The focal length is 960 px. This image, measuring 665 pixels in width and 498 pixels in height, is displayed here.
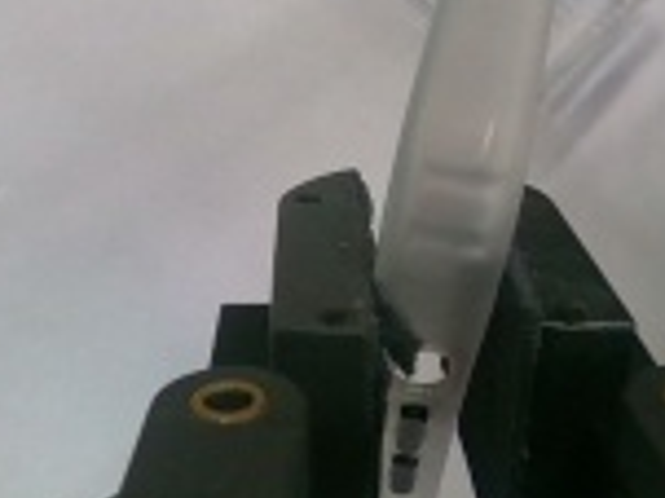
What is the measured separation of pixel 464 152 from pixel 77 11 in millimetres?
232

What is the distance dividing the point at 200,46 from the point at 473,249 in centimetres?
23.3

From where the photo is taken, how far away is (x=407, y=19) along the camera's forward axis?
34.3 cm

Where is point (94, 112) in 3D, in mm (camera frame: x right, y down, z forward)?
(-69, -40, 275)

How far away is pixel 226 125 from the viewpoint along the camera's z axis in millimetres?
291

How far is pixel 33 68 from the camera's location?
0.27m

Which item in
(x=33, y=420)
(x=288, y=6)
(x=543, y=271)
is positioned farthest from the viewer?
(x=288, y=6)

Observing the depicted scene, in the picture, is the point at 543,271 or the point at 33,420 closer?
the point at 543,271

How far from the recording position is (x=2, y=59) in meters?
0.27

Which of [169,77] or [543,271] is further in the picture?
[169,77]

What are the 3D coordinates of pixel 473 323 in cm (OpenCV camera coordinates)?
(1.2, 0.7, 8.5)

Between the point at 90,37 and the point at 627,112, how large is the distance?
0.674 feet

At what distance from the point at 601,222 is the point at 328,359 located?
28.0cm

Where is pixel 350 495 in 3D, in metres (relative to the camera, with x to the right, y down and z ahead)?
(0.001, 0.020, 0.079)

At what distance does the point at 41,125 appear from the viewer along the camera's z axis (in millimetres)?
266

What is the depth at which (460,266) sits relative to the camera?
0.08m

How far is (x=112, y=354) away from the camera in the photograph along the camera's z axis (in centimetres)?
24.5

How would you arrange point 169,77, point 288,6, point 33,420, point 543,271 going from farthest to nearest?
point 288,6
point 169,77
point 33,420
point 543,271

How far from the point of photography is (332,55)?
0.32m

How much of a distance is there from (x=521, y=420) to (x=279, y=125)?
9.06 inches

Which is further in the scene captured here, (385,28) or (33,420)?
(385,28)

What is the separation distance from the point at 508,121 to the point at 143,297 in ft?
0.61

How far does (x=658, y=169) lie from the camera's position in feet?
1.19
